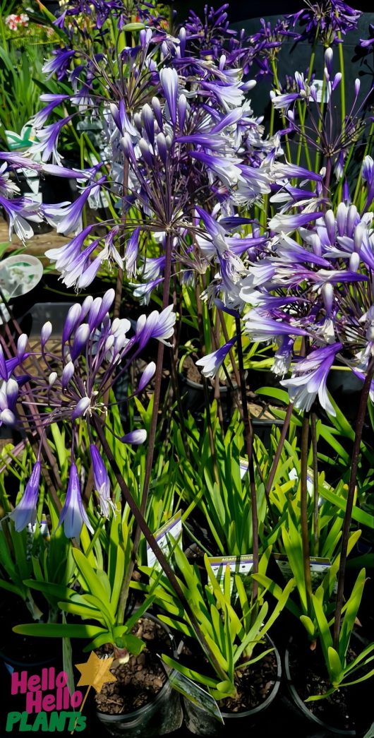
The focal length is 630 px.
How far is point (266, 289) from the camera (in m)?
0.735
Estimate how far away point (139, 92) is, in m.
0.960
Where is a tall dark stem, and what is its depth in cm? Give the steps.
Position in the image: (150, 441)
Edge pixels: (121, 621), (168, 234)
Apparent size = √((168 - 121)² + (621 - 234)²) = 390 px
True size ≈ 51.2 cm
Depth = focal length · true size / apparent size = 630 · 51.2 / 390 = 82.7 cm
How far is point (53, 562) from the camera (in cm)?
100.2
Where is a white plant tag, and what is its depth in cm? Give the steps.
Position in the image: (315, 569)
Edge pixels: (275, 560), (336, 581)
Apparent size = √((336 - 275)² + (581 - 560)²) = 65 px
True size ≈ 9.8 cm
Depth = focal length · true size / apparent size = 630 · 9.8 / 65 = 95.0 cm
